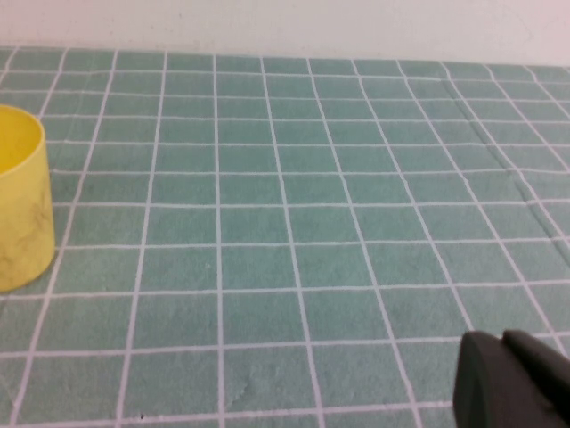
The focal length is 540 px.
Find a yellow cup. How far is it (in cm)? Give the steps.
Position in the image: (27, 214)
Opposite edges: (27, 112), (27, 283)
Span in pixels = 283 − 112 = 171 px
Actual span ≈ 9.6 cm
Distance = focal length × actual span ÷ span in pixels = 540 × 9.6 ÷ 171 = 30.3 cm
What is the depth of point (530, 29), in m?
0.60
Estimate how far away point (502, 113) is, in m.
0.53
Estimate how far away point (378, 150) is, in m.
0.46
